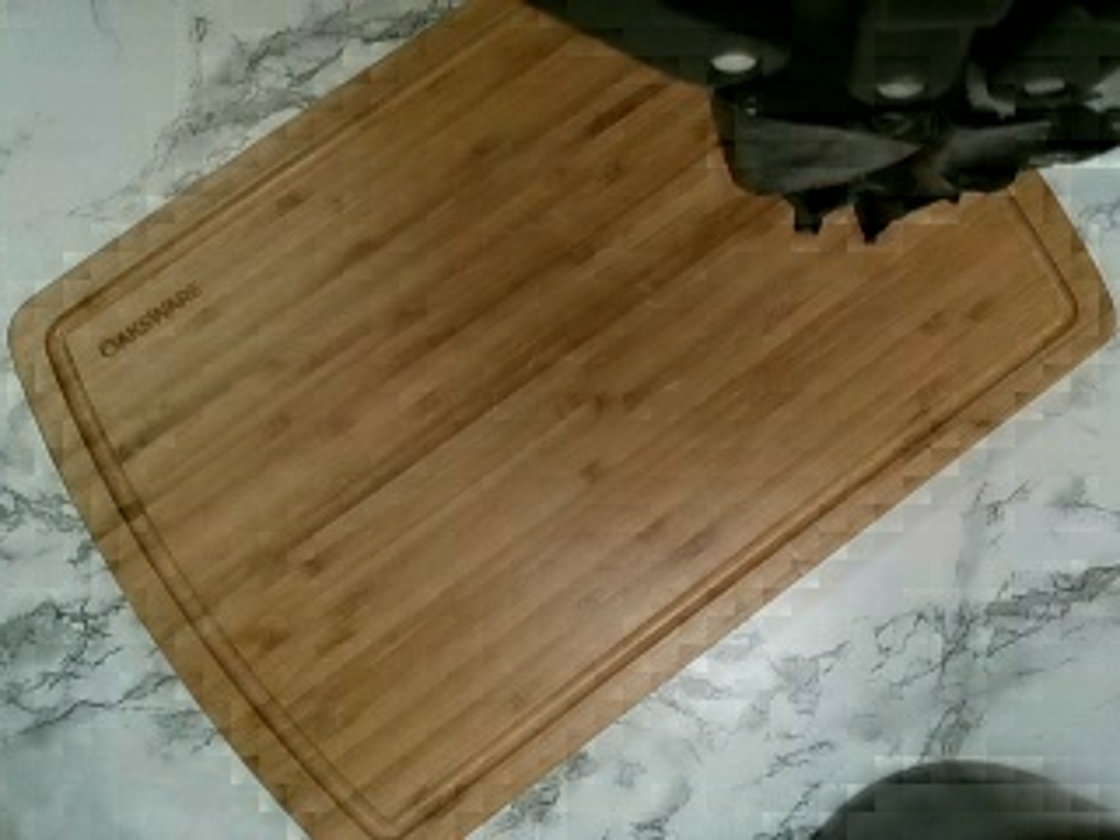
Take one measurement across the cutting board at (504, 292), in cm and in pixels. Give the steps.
Real size ~ 29.2 cm
Edges: (347, 87), (750, 612)
Size in the image = sqrt((750 - 347)**2 + (612 - 87)**2) = 662 px
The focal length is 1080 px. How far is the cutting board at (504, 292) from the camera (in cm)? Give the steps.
Distance from the camera = focal length * real size / size in the image = 1080 * 29.2 / 662 = 47.6 cm
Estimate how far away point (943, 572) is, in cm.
46.6
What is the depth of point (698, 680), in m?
0.456
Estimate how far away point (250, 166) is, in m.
0.482
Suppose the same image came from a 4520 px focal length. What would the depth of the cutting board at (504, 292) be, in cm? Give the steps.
Distance from the camera = focal length * real size / size in the image = 4520 * 29.2 / 662 = 199.4 cm
